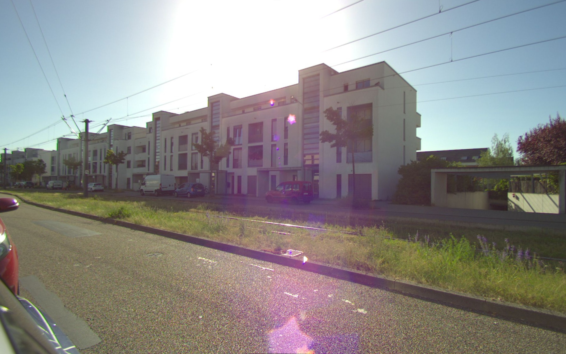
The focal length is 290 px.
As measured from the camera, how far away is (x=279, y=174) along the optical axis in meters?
32.6

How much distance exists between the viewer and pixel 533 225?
11.2 m

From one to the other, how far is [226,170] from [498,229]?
31.8 m

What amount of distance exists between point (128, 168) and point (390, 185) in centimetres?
5281

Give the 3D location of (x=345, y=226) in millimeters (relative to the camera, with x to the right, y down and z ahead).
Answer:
(2325, 1698, 10139)

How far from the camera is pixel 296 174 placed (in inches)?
1289

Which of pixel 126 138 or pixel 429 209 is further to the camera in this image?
pixel 126 138

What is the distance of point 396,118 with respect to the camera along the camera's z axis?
29385mm

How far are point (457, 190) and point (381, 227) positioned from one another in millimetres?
19925

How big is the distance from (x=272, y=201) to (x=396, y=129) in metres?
15.3

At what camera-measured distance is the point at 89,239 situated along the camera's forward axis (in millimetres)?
7441

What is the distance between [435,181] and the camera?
66.2 ft

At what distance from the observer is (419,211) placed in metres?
17.4

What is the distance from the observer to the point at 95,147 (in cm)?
6606

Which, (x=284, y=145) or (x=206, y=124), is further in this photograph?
(x=206, y=124)

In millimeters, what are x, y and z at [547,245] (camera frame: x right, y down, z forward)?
(6549, 1651, 7167)

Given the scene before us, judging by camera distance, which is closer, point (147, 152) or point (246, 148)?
point (246, 148)

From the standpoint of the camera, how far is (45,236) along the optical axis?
796 cm

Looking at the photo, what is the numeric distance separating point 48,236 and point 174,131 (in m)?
40.8

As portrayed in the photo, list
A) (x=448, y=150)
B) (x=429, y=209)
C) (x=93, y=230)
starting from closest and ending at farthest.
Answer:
1. (x=93, y=230)
2. (x=429, y=209)
3. (x=448, y=150)

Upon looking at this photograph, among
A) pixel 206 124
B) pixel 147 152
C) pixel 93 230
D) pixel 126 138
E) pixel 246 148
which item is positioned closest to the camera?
pixel 93 230

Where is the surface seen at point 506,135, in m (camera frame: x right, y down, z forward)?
(38.70, -6.67, 50.04)

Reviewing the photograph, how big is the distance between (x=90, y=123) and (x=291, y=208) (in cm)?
2179
